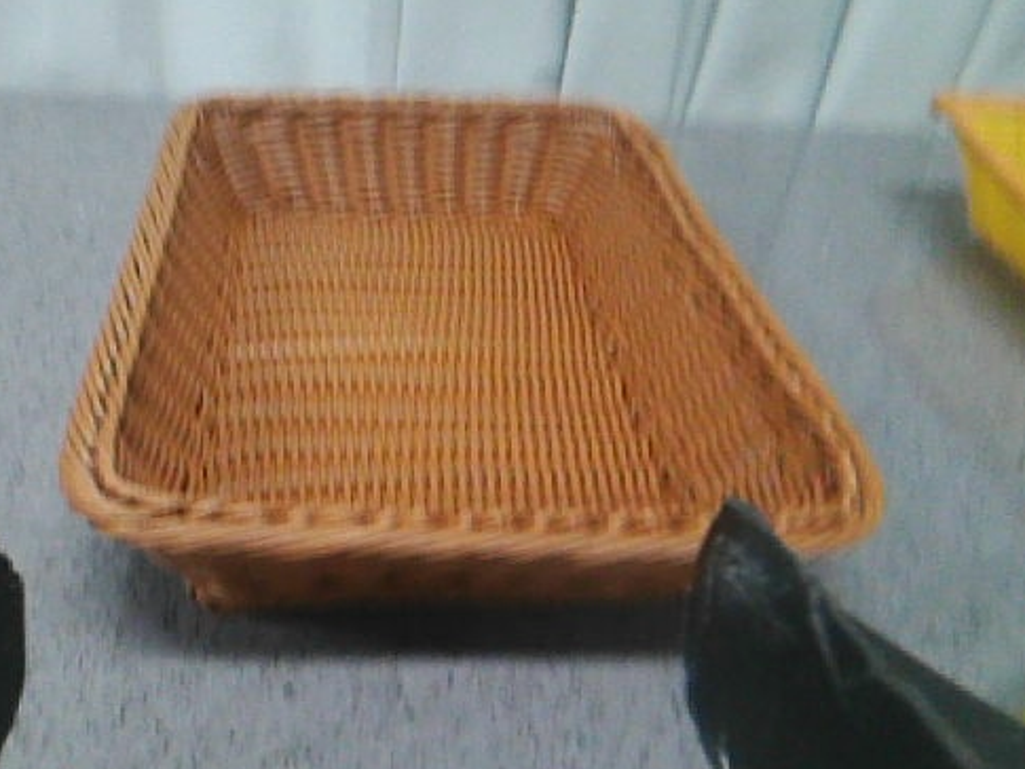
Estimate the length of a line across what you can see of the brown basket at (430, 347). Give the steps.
Physical span ≈ 24.1 cm
Edge pixels: (93, 356), (788, 340)
Span in pixels = √((788 - 93)² + (356 - 340)²) = 695 px
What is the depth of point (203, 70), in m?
0.71
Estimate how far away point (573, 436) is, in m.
0.41
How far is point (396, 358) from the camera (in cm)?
44.6
